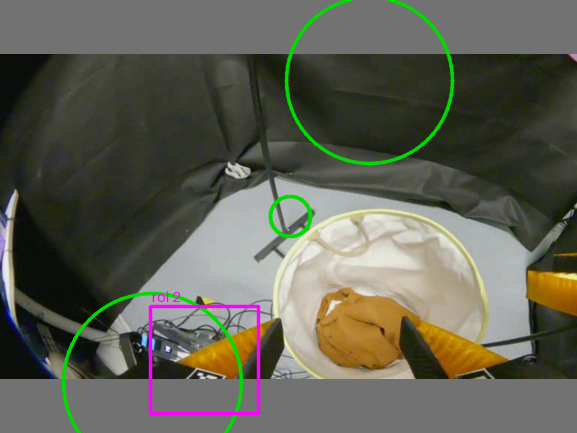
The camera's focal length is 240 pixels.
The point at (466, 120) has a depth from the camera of 543 mm.
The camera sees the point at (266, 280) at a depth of 845 mm.
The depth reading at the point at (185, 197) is 994 mm.
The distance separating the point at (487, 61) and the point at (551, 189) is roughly 640 mm.
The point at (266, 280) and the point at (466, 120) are 920 mm apart.
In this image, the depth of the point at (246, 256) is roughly 922 mm.
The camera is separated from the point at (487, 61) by 347 mm.
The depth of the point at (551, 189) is 497 mm.
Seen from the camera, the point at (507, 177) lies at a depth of 612 mm.
